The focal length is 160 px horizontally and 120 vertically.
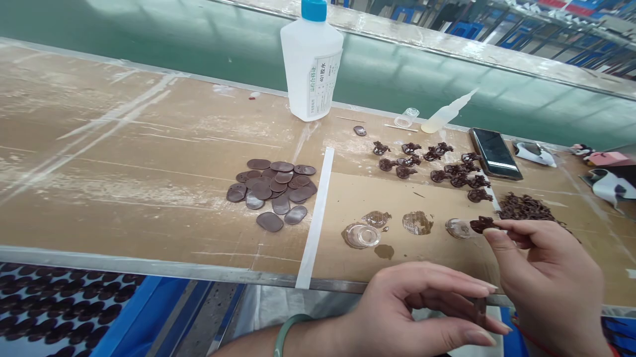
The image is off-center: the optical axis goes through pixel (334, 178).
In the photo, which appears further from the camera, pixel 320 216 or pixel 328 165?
pixel 328 165

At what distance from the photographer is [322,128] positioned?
1.014 ft

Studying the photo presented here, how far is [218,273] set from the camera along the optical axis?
0.562ft

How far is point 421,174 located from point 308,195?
0.212m

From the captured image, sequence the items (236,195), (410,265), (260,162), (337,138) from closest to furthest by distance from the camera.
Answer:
(410,265) < (236,195) < (260,162) < (337,138)

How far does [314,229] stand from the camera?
0.206 meters

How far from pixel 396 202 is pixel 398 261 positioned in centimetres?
10.2

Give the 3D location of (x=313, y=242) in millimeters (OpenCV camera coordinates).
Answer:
(-27, 108, 199)

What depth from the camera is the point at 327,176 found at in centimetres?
25.1

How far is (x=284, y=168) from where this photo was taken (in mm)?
241

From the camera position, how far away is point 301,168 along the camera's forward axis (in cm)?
24.8

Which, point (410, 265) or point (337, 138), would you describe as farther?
point (337, 138)

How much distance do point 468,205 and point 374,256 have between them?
0.200 meters

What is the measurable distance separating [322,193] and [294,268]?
0.406 ft

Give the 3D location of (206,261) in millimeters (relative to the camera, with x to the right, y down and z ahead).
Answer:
(-143, 123, 175)

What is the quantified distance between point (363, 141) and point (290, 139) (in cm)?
13.9

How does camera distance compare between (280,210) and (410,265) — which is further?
(280,210)

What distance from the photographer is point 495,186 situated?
0.997 feet

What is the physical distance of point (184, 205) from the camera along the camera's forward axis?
7.87 inches

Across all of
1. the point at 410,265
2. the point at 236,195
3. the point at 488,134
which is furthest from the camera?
the point at 488,134

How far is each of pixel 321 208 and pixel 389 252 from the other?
117 mm

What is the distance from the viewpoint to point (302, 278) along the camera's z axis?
0.589 feet

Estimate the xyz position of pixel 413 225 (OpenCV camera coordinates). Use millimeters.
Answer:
(115, 92, 228)
